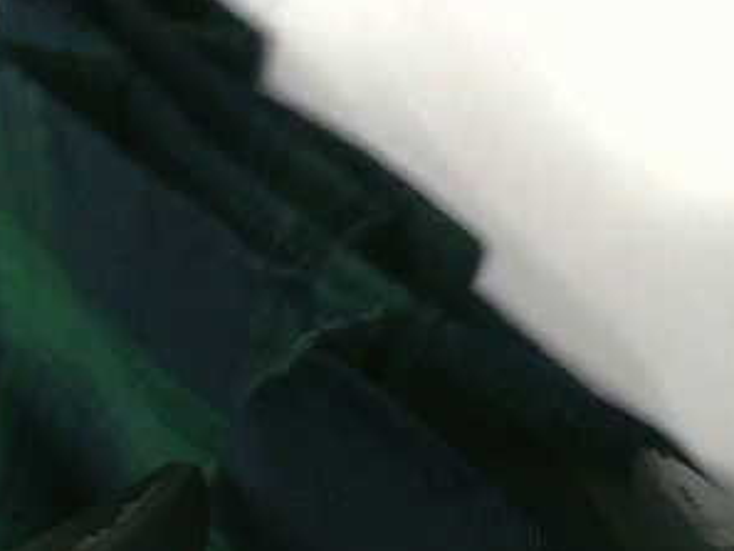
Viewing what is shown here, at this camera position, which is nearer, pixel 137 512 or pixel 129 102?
pixel 137 512

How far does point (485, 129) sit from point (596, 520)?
6.4 cm

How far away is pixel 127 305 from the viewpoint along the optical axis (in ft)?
0.634

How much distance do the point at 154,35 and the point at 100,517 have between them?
11.4cm

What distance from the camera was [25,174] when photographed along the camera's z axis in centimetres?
21.5

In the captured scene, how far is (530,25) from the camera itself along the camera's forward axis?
0.494 ft

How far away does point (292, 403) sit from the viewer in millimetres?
154

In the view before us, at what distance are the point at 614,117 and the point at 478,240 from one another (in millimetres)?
30

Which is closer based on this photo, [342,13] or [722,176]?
[722,176]

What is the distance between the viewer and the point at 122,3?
0.209m

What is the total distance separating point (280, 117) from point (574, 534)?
9.3 centimetres

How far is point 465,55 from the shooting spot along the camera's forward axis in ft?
0.525

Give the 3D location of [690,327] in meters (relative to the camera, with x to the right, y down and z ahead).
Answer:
(0.046, 0.007, 0.135)

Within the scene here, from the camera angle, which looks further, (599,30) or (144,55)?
(144,55)

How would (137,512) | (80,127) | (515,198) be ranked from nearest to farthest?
(137,512), (515,198), (80,127)

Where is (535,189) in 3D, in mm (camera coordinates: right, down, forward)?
(26, -13, 152)

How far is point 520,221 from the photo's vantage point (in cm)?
15.5

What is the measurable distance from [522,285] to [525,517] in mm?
38

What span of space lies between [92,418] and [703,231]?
0.129 m

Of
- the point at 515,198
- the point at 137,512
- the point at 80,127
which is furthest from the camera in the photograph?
the point at 80,127

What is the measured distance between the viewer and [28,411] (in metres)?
0.223

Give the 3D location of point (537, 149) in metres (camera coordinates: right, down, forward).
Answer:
(0.026, -0.019, 0.151)

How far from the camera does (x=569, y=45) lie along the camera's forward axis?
0.146 m
